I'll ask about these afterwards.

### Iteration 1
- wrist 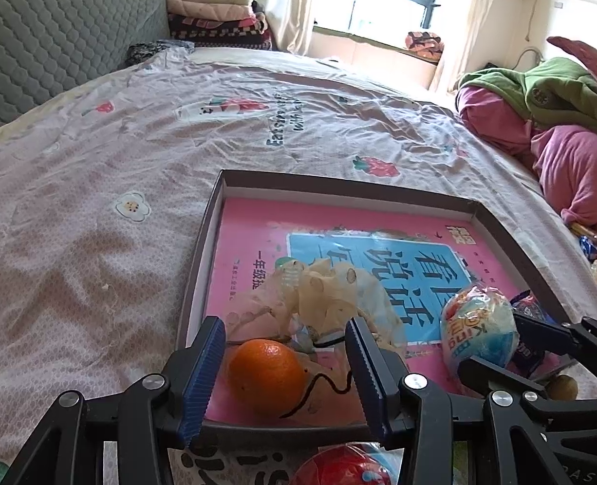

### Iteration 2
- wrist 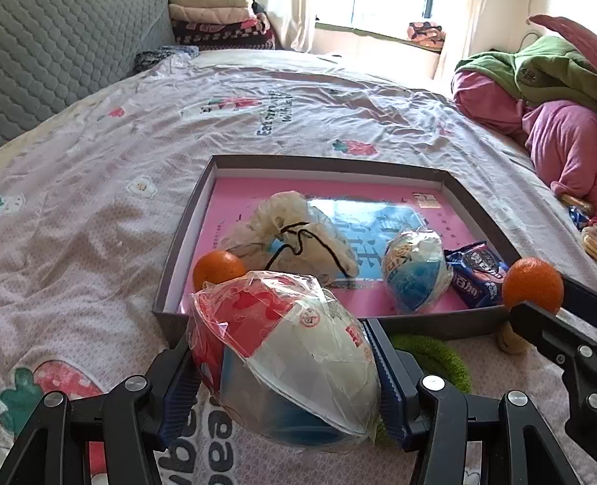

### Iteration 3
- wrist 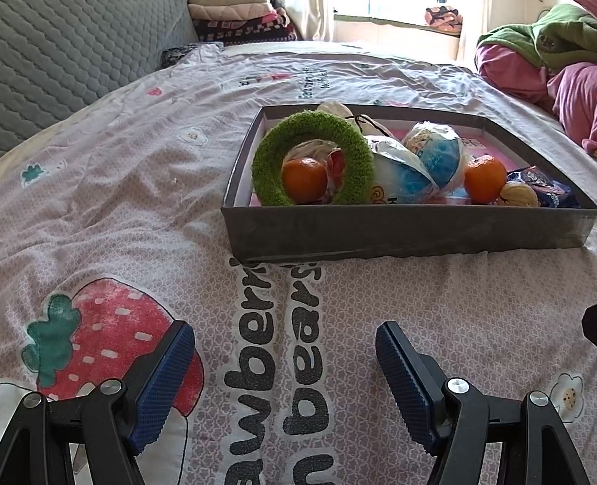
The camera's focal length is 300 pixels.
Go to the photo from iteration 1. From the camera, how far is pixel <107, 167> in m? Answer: Relative to the camera, pixel <107, 167> sits at a depth of 0.268 metres.
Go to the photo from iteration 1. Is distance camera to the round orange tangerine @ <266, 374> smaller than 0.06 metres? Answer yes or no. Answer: No.
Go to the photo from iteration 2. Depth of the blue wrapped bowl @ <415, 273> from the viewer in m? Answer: The z-distance from the camera to the blue wrapped bowl @ <415, 273> is 0.185 metres.
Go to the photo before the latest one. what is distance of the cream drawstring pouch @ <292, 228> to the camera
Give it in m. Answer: The picture puts the cream drawstring pouch @ <292, 228> at a depth of 0.205 metres.
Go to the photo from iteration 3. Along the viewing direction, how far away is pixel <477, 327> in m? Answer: The estimated depth of pixel <477, 327> from the camera is 0.128 metres.
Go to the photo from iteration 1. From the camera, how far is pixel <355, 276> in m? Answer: The distance between the lens and pixel <355, 276> is 0.156 metres.
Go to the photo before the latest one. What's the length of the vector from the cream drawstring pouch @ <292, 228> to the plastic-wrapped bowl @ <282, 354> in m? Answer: The segment joining the cream drawstring pouch @ <292, 228> and the plastic-wrapped bowl @ <282, 354> has a length of 0.139 metres.
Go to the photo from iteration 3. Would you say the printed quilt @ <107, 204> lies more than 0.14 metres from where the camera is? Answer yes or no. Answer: Yes.
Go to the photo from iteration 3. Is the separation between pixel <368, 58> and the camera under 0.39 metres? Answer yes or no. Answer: No.
